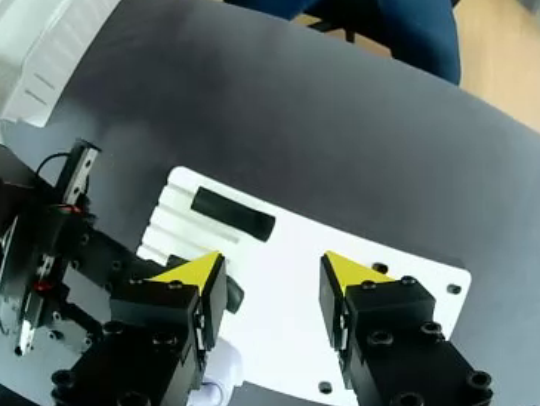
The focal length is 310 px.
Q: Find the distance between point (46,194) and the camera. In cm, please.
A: ~12.8 cm
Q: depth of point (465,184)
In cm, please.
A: ~26.9 cm
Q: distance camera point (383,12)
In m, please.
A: ~0.569 m
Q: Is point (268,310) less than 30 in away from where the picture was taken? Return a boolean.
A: True
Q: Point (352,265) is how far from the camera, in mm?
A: ~105 mm
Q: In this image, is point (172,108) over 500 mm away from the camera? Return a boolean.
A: False
